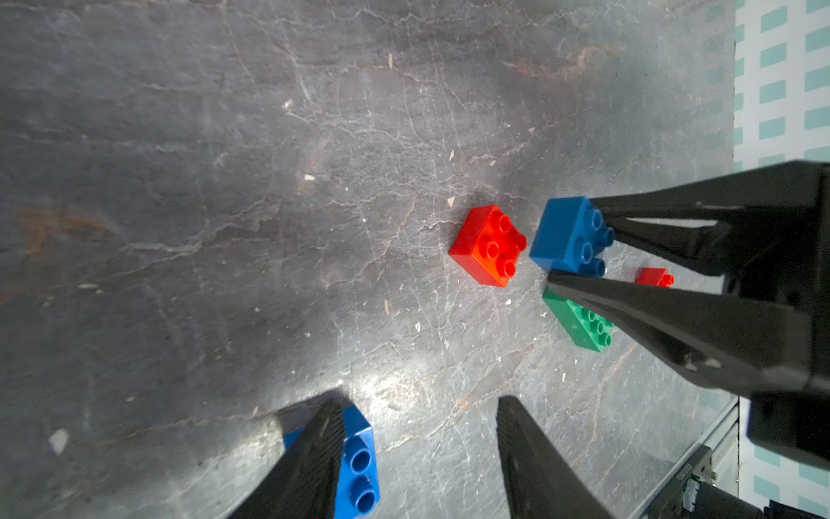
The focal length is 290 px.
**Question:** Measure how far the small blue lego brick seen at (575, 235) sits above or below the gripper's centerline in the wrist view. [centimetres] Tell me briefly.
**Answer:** Looks like 3.5 cm up.

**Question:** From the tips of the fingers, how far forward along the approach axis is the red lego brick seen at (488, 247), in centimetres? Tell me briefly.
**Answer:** About 7.7 cm.

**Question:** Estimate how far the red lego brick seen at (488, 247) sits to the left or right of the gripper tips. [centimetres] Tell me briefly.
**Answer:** Close to 3.8 cm right.

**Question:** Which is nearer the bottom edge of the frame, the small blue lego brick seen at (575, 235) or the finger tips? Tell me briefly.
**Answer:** The finger tips are closer to the bottom edge than the small blue lego brick seen at (575, 235).

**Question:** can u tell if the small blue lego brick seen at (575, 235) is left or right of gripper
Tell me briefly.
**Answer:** From what I can see, right.

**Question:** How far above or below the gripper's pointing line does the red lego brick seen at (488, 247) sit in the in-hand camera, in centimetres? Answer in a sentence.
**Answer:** It's 2.1 cm up.

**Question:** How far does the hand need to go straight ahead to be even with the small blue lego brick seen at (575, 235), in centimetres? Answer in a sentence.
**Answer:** I'd say 6.0 cm.

